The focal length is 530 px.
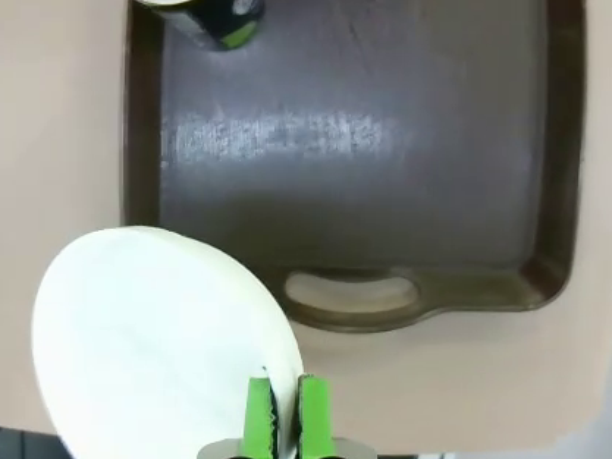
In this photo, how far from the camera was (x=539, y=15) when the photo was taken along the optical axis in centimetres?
31.6

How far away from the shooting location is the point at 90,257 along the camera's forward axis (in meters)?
0.17

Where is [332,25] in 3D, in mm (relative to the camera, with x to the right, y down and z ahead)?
(17, -126, 314)

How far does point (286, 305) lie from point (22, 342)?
0.20m

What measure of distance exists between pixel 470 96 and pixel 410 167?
6.2cm

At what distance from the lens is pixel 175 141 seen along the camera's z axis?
0.33 metres

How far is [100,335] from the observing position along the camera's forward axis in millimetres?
174

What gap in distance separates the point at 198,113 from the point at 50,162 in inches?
4.22

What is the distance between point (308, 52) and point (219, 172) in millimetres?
93

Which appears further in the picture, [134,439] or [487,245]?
[487,245]

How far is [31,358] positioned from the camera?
1.150 ft

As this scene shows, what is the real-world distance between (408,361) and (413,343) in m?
0.01

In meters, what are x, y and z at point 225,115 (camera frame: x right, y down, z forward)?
(-0.049, -0.071, 0.323)

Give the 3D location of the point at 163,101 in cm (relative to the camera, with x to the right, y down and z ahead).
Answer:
(-8.8, -8.1, 32.0)

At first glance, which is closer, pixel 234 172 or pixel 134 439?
pixel 134 439

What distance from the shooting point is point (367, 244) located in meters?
0.34

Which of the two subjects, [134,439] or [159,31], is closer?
[134,439]

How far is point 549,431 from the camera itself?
0.37 meters

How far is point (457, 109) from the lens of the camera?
32.5cm

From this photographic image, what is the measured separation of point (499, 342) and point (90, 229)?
29.4cm

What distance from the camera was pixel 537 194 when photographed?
13.21 inches
